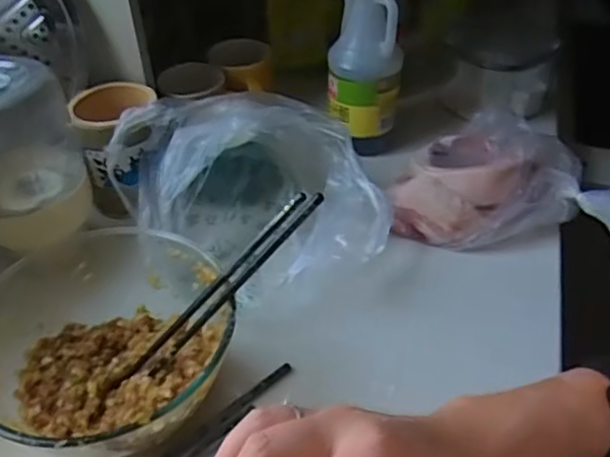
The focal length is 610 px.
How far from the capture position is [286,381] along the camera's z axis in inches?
20.44

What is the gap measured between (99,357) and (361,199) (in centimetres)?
28.9

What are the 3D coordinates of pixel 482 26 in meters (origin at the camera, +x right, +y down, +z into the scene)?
(0.292, -0.334, 1.015)

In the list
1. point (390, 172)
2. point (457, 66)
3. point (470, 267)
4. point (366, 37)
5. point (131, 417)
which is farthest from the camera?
point (457, 66)

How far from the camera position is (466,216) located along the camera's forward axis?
0.63 m

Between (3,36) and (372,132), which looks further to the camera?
(372,132)

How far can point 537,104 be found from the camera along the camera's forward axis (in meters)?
0.84

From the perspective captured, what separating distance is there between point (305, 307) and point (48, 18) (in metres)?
0.41

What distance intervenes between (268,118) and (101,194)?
0.20 metres

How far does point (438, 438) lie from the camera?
11.59 inches

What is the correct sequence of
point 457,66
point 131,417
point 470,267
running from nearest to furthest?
point 131,417 → point 470,267 → point 457,66

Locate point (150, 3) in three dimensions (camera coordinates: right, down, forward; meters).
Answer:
(-0.231, -0.336, 0.911)

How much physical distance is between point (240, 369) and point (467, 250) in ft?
0.89

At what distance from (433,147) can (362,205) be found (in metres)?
0.15

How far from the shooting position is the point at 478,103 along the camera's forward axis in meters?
0.84

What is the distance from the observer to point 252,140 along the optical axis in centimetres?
63.0

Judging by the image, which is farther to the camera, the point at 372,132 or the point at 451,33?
the point at 451,33

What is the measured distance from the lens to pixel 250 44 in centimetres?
82.5

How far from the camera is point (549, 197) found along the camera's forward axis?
63.8 cm

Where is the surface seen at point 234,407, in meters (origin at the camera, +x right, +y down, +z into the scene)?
(-0.058, 0.145, 0.489)

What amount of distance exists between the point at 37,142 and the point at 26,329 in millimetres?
186

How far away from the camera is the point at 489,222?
24.65 inches

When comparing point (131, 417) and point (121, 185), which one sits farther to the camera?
point (121, 185)
